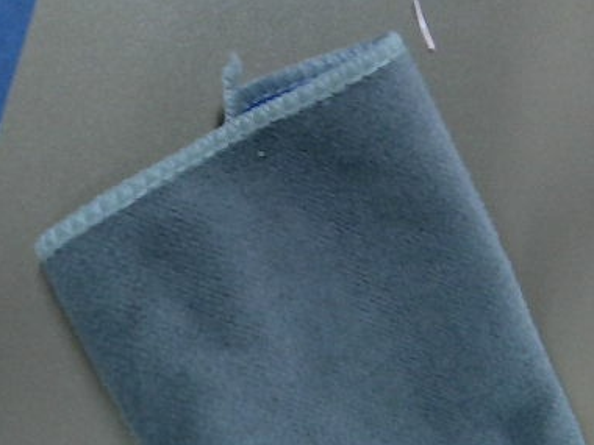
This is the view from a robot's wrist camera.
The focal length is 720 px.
Please tell me the depth of the surface at (486, 356) as seen from the camera. A rough figure will do. Spell it out.
eight inches

Guess how far the surface at (333, 27) is from the lens. A rough figure will do. Spell it out.
eight inches

Taking depth into account, what's the distance between the surface at (21, 66) and the surface at (335, 210)? A rough figure will do. Spell it out.
four inches

Between the surface at (203, 222) and the surface at (333, 27), what's the distance? A rough figure will do. Spell it out.
three inches

How far away from the viewer does the surface at (172, 202) sit? A rough figure will do. Spell it out.
seven inches

